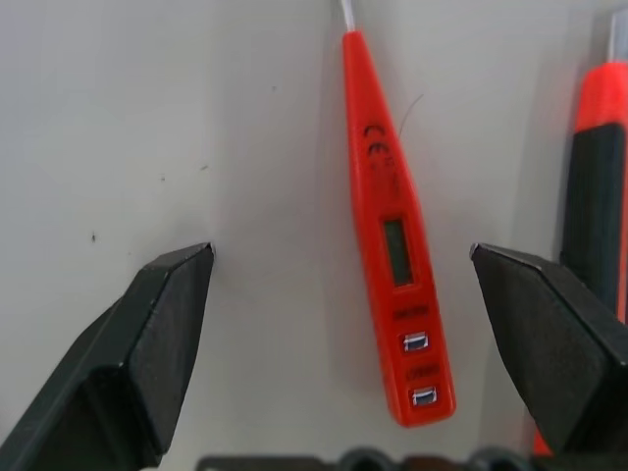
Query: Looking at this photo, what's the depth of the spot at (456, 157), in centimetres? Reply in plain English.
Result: The spot at (456, 157) lies at roughly 11.0 cm from the camera.
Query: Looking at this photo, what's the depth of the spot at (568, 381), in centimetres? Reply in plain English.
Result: The spot at (568, 381) lies at roughly 6.6 cm from the camera.
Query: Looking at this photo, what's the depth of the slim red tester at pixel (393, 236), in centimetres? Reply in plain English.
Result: The slim red tester at pixel (393, 236) lies at roughly 9.6 cm from the camera.
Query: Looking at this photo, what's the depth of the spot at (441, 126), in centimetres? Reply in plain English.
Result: The spot at (441, 126) lies at roughly 11.0 cm from the camera.
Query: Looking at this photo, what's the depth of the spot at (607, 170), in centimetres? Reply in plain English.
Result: The spot at (607, 170) lies at roughly 10.3 cm from the camera.
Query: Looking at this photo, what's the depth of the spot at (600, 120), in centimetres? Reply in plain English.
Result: The spot at (600, 120) lies at roughly 10.4 cm from the camera.
